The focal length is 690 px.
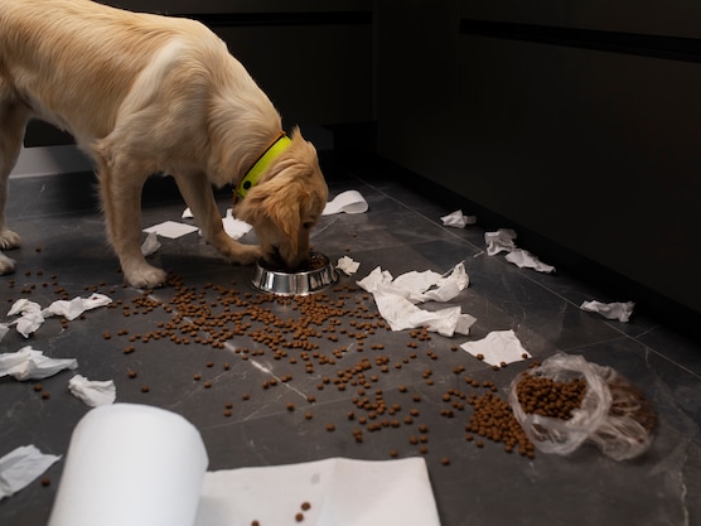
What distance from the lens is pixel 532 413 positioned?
2146 millimetres

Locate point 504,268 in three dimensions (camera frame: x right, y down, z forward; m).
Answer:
(0.75, 0.02, 3.34)

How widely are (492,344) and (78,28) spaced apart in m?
2.19

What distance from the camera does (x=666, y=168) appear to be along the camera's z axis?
257 cm

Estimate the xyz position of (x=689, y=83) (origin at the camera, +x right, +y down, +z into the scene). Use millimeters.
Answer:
(1193, -631, 2408)

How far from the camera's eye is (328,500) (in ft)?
5.94

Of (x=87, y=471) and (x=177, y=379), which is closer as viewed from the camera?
(x=87, y=471)

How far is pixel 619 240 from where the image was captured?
285 cm

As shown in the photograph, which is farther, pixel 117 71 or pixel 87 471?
pixel 117 71

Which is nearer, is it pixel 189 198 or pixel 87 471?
pixel 87 471

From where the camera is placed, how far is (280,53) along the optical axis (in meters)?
4.33

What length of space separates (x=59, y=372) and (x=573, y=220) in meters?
2.20

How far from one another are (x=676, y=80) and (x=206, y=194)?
211 centimetres

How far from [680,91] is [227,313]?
76.1 inches

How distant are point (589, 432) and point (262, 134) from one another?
1729 millimetres

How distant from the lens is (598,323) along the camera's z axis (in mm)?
2789

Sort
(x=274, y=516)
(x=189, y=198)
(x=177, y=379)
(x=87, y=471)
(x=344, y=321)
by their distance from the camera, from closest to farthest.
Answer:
1. (x=87, y=471)
2. (x=274, y=516)
3. (x=177, y=379)
4. (x=344, y=321)
5. (x=189, y=198)

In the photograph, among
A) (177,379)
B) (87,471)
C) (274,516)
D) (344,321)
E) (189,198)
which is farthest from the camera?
(189,198)

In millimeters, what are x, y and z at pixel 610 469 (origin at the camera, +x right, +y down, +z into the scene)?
(737, 585, 1938)

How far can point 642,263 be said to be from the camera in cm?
276

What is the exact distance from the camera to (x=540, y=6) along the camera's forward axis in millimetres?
3078

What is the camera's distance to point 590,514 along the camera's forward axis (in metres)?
1.78

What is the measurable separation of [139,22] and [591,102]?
6.45 feet
